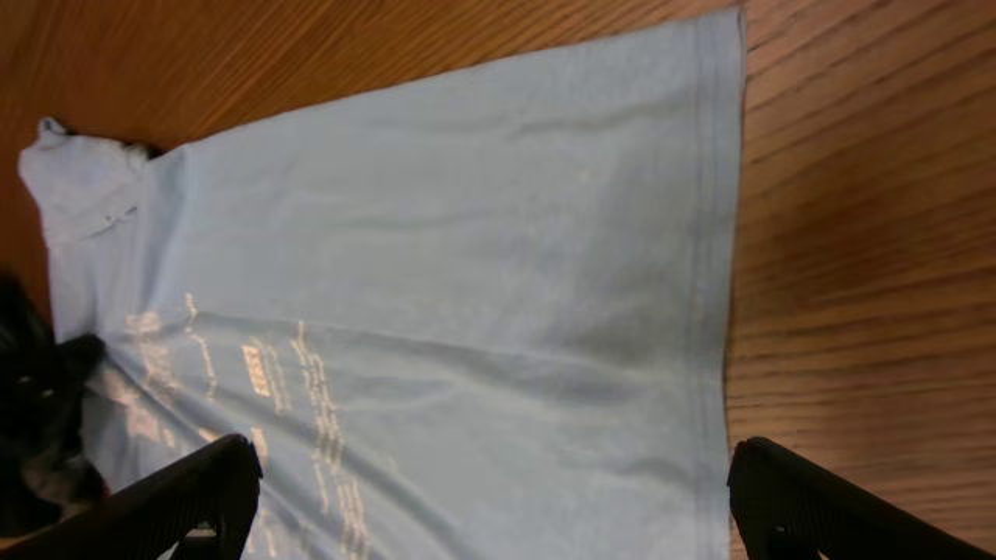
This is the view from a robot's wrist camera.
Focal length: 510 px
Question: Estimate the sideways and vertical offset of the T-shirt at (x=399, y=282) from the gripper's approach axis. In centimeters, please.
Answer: left: 5.6 cm, down: 5.3 cm

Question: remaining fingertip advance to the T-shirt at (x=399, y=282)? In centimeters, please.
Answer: 19.3 cm

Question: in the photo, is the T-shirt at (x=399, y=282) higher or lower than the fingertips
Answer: higher

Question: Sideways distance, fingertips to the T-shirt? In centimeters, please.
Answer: left: 5.6 cm

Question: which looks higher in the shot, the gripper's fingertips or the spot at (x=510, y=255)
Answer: the spot at (x=510, y=255)

